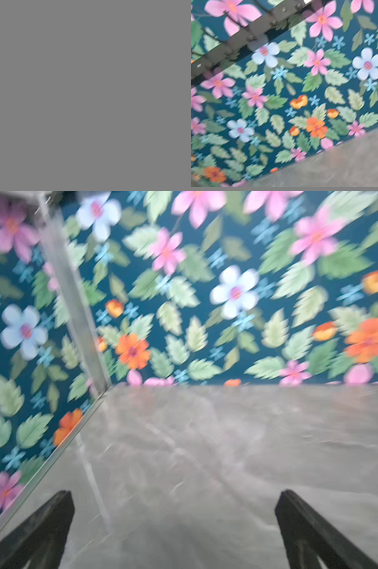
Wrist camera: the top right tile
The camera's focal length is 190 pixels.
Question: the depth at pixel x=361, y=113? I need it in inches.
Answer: Pixel x=361, y=113 sits about 22.8 in away.

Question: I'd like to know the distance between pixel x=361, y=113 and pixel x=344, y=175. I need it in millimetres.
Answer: 198 mm or so.

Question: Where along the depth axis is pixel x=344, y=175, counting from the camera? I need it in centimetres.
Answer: Roughly 47.8 cm from the viewpoint.

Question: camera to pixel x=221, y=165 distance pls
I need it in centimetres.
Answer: About 89.8 cm from the camera.

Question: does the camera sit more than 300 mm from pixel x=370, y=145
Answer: Yes

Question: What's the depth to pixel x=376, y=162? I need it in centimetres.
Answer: About 43.3 cm.

